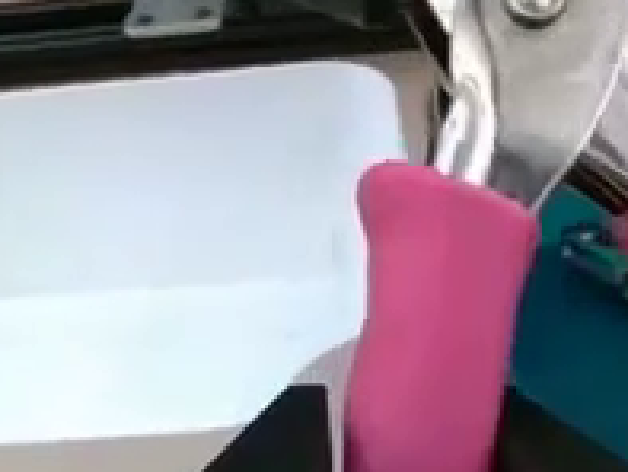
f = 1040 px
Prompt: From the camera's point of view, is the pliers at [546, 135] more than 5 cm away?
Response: Yes.

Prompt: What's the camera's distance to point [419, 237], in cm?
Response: Around 9 cm.

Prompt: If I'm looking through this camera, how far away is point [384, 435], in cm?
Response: Around 9 cm.

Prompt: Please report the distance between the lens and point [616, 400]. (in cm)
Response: Around 30 cm.

